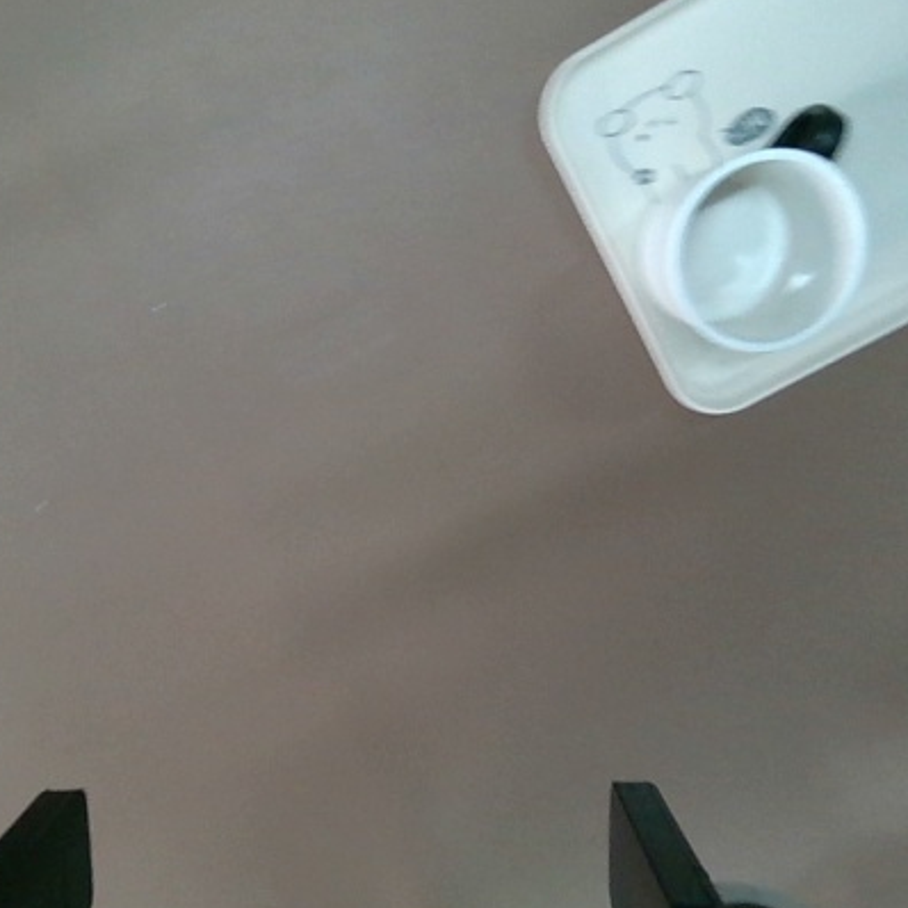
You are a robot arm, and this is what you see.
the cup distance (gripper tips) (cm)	43.5
